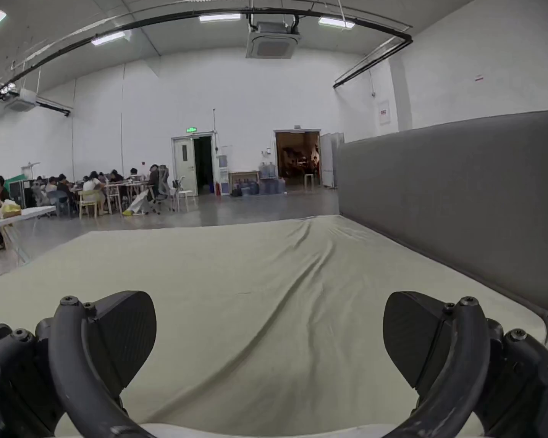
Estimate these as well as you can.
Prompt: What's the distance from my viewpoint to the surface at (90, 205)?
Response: around 422.6cm

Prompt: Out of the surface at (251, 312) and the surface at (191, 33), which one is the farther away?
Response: the surface at (191, 33)

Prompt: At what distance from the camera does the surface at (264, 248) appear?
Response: around 102.6cm

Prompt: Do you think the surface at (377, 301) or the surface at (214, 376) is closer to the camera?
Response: the surface at (214, 376)

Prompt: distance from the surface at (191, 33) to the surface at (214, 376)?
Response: around 769.4cm

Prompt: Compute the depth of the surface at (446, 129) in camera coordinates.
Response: around 54.6cm

